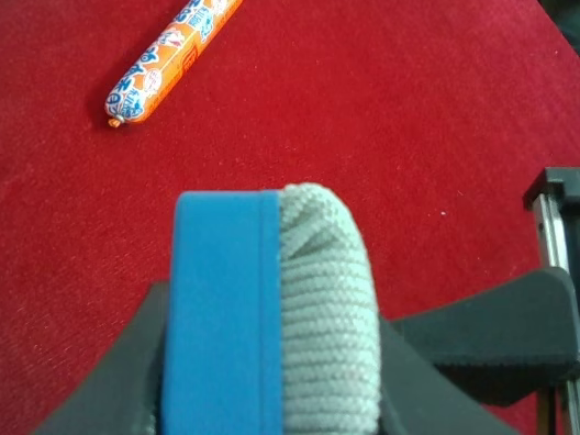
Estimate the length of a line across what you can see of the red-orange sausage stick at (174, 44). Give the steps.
Physical size ≈ 3.0 cm
Opposite edges: (161, 34), (194, 61)
Size in the image = sqrt((194 - 161)^2 + (61 - 34)^2) = 43 px
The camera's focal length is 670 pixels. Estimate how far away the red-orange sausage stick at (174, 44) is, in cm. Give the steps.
Depth = focal length * physical size / size in the image = 670 * 3.0 / 43 = 46.7 cm
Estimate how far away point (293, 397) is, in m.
0.078
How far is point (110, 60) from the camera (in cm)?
44.6
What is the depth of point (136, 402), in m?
0.080
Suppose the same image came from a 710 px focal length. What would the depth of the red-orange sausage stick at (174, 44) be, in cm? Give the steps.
Depth = focal length * physical size / size in the image = 710 * 3.0 / 43 = 49.5 cm
